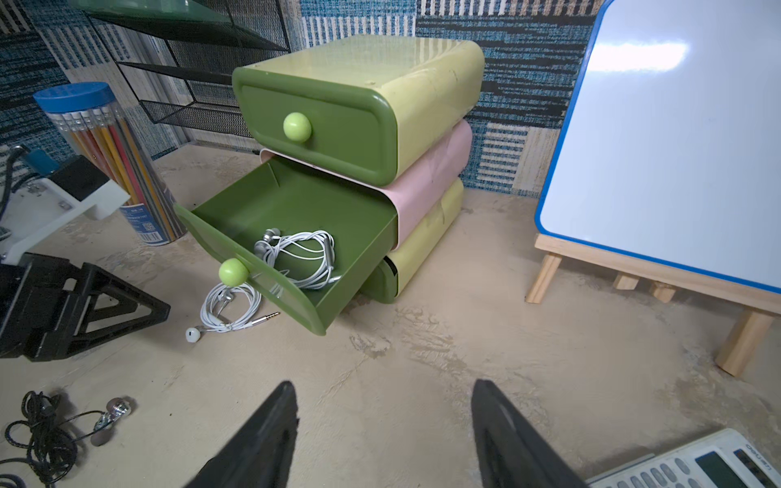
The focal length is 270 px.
I'm aiming for the green drawer near (295, 198): left or right from here?
(1) right (2) left

(2) left

How far ahead of the fingertips, in the direction they point, is the green drawer near (295, 198)?
(1) 11 inches (2) 5 inches (3) 17 inches (4) 8 inches

(1) 11 inches

